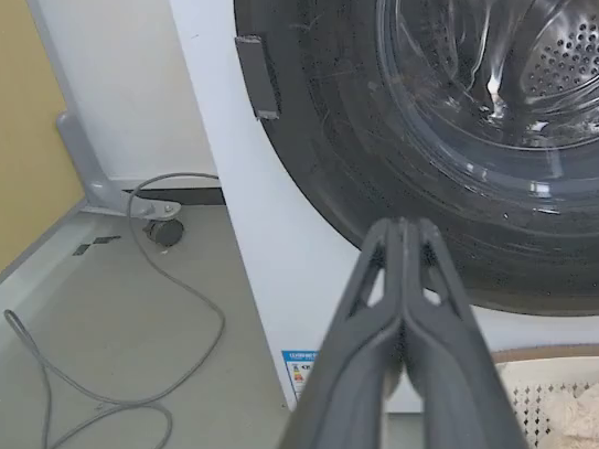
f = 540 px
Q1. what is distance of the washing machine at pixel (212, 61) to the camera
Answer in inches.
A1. about 17 inches

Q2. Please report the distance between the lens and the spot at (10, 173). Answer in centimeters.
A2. about 102 centimeters

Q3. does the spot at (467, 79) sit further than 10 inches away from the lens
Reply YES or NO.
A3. YES

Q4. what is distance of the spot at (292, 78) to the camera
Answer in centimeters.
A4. about 41 centimeters

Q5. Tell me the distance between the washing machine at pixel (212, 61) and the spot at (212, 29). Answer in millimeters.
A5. about 25 millimeters

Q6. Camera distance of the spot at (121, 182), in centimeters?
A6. about 125 centimeters

